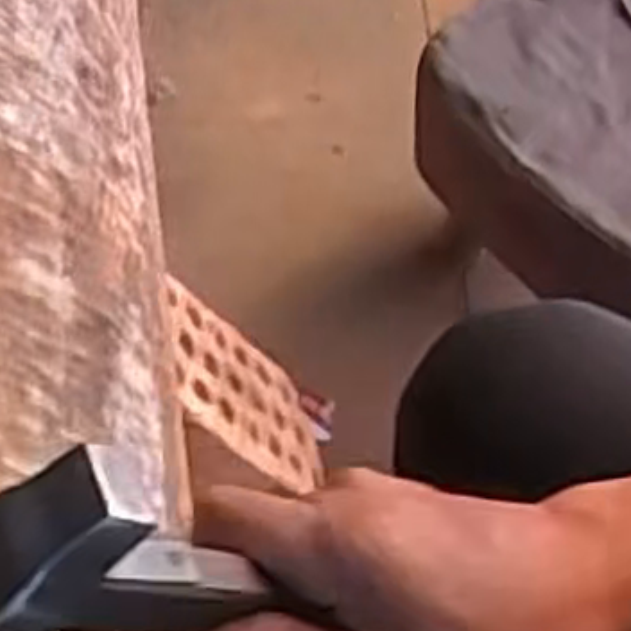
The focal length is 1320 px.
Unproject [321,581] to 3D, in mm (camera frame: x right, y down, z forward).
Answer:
(2, 76, 384)

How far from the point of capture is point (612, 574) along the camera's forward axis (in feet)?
1.301

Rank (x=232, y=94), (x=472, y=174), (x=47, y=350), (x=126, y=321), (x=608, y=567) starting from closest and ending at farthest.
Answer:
(x=608, y=567), (x=47, y=350), (x=126, y=321), (x=472, y=174), (x=232, y=94)

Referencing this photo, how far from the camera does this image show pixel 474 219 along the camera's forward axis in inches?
41.77

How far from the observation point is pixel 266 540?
384 mm

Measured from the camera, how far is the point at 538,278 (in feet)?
3.411

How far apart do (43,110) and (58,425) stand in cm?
14.6

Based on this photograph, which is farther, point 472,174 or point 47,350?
point 472,174

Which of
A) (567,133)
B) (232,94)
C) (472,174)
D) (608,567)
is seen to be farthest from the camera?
(232,94)

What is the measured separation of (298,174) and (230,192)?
0.066m

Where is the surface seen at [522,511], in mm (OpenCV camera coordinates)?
(65, 61, 415)

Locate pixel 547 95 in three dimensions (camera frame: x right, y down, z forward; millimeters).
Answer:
(168, -159, 943)

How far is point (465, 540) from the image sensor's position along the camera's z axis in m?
0.393

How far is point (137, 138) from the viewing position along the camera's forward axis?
2.089 feet

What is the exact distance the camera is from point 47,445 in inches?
17.10

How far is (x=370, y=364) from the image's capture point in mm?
1095

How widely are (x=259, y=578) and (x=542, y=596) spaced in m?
0.084

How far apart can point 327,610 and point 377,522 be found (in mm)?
29

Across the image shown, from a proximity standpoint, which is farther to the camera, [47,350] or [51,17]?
[51,17]

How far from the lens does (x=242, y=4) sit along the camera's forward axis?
131.5cm

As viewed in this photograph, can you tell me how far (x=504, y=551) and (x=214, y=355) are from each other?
20.72 inches

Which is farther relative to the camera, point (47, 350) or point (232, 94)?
point (232, 94)

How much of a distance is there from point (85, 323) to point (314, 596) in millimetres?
155
